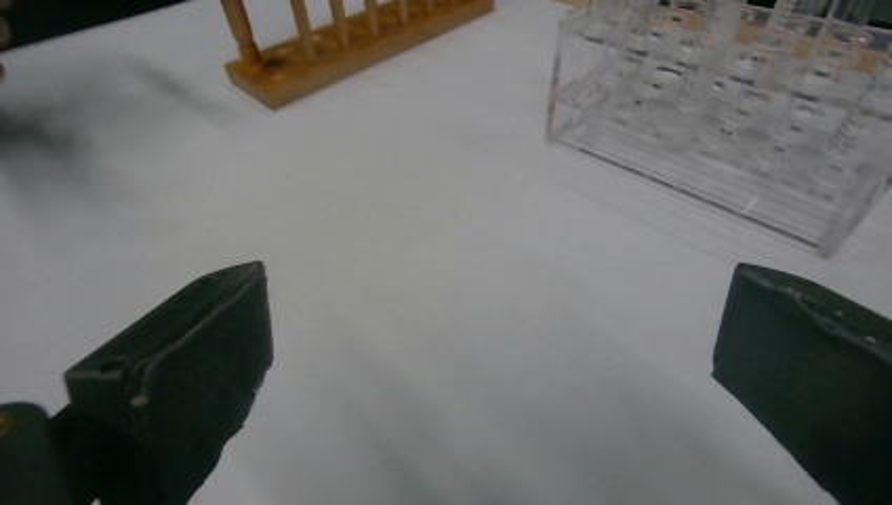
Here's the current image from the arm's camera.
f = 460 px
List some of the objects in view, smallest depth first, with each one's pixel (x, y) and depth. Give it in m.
1. clear test tube: [842, 36]; 0.200 m
2. clear test tube: [787, 22]; 0.212 m
3. clear test tube: [678, 120]; 0.235 m
4. wooden test tube rack: [287, 72]; 0.334 m

